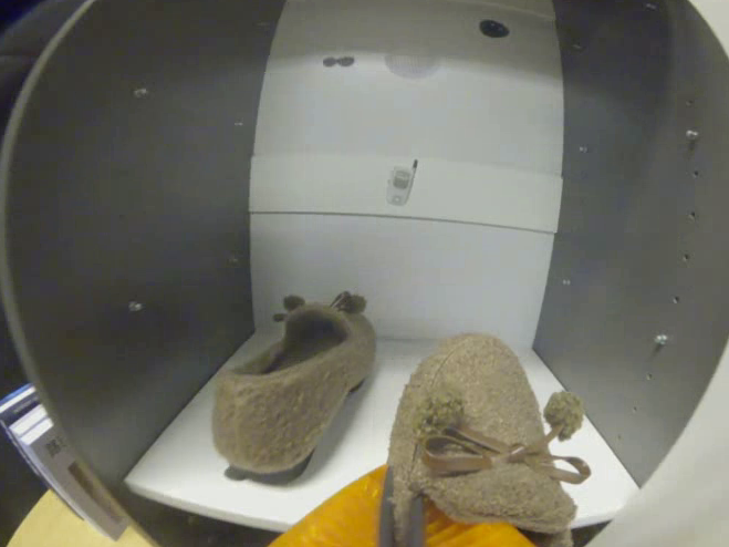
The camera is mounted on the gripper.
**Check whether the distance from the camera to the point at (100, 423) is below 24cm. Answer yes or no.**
yes

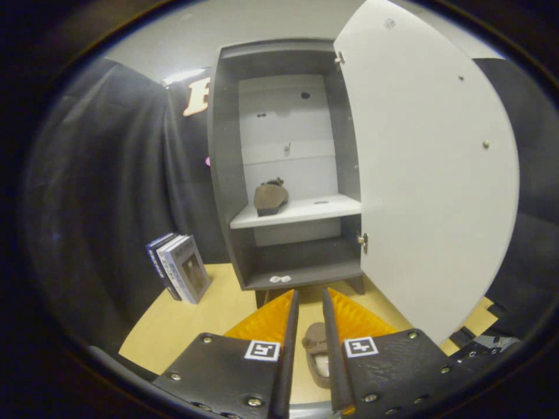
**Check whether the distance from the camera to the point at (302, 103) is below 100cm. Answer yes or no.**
yes

